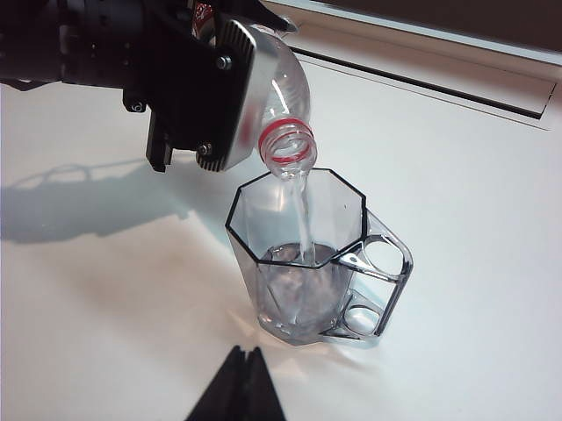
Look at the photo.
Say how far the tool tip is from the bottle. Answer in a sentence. The gap from the gripper tips to the bottle is around 14.9 cm.
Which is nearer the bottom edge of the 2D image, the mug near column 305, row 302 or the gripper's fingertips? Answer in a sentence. The gripper's fingertips are nearer the bottom of the 2D image than the mug near column 305, row 302.
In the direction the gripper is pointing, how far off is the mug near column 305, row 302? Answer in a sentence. Along where the gripper points, the separation between its tips and the mug is 10.7 cm.
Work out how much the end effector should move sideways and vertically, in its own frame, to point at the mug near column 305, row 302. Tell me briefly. The gripper should go 1.8 cm right and 8.5 cm down.
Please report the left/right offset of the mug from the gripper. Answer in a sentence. The off-center distance of the mug from the gripper centerline is 1.8 cm right.
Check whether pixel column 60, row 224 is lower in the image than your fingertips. No.
